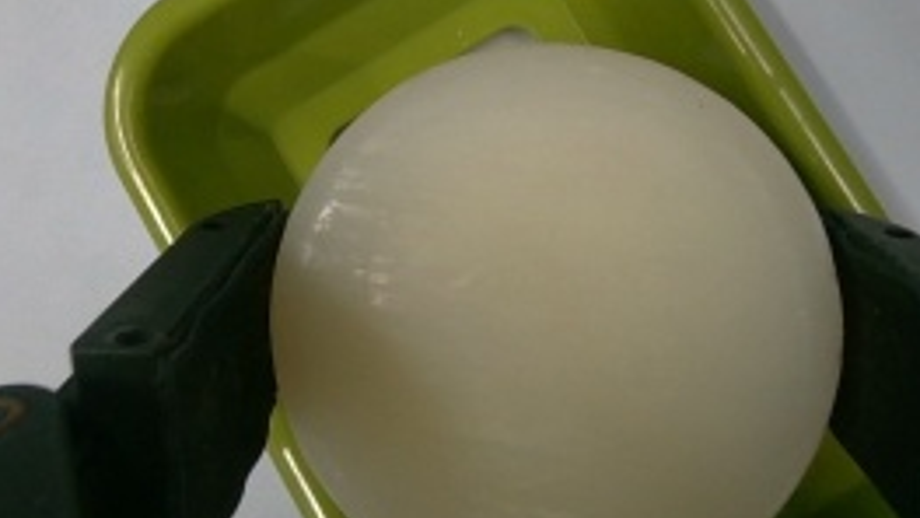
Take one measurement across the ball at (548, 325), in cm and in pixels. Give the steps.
Physical size ≈ 6.0 cm
Endpoints: (274, 325), (837, 325)
Size in pixels = 837 - 274 = 563 px
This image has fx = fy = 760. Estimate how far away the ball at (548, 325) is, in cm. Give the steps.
Distance = focal length * physical size / size in pixels = 760 * 6.0 / 563 = 8.1 cm
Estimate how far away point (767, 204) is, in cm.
7.8
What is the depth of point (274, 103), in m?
0.13
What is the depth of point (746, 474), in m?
0.08
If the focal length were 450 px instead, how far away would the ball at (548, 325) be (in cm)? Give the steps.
Distance = focal length * physical size / size in pixels = 450 * 6.0 / 563 = 4.8 cm
